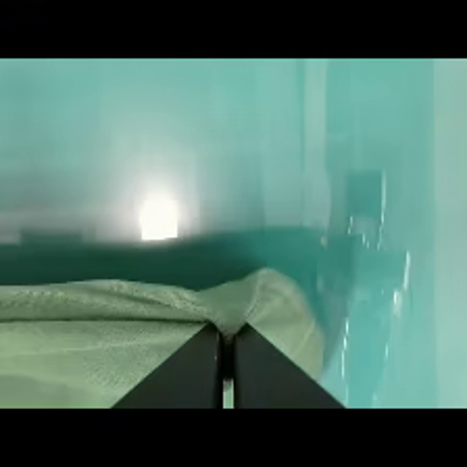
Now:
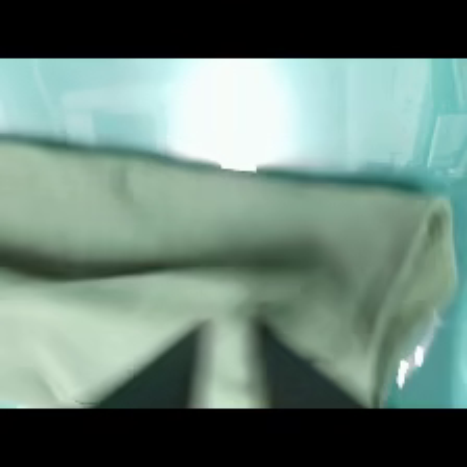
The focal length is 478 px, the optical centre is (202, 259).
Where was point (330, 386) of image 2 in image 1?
on the gripper
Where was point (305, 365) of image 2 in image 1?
on the gripper
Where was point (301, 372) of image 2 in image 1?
on the gripper
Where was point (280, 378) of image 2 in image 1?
on the gripper
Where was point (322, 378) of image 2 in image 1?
on the gripper
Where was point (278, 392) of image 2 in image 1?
on the gripper
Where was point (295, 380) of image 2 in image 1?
on the gripper
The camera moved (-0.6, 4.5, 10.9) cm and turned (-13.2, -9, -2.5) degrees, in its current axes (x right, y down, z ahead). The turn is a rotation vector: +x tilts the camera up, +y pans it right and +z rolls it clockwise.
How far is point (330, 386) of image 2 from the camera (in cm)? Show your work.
Match in image 1: it moves with the camera, so can't triangulate
Depth by eye ≈ 11.5 cm
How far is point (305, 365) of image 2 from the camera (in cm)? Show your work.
Match in image 1: it moves with the camera, so can't triangulate
Depth by eye ≈ 12.4 cm
